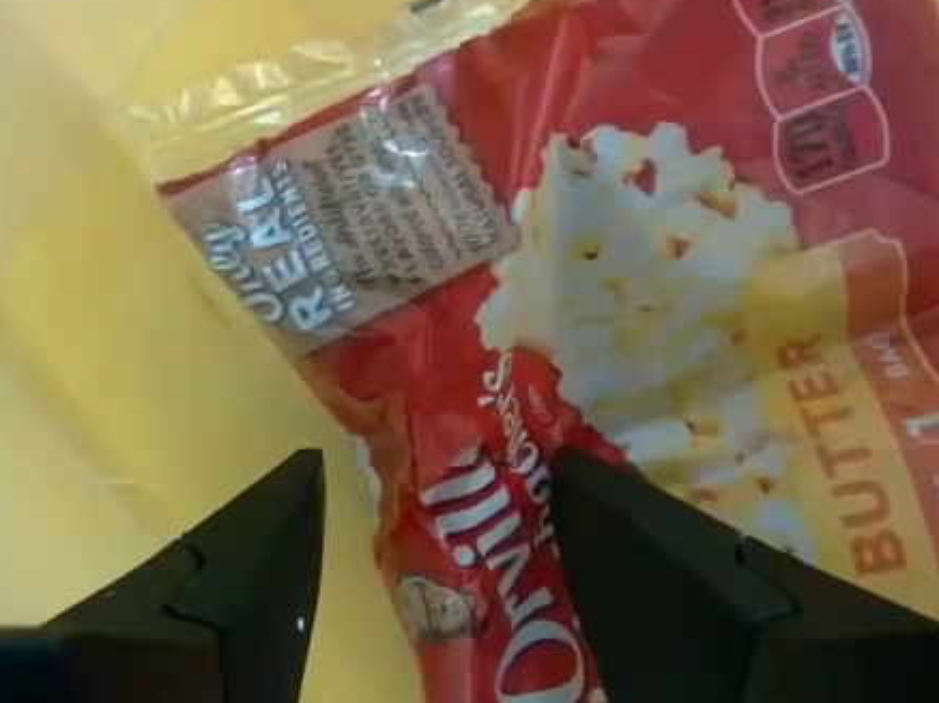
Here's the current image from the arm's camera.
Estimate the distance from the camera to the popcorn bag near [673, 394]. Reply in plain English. Depth: 9.8cm.
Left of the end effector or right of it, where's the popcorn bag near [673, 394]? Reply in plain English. It's right for the popcorn bag near [673, 394].
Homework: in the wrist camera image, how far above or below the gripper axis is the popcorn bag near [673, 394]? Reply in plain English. The popcorn bag near [673, 394] is 1.7cm up.
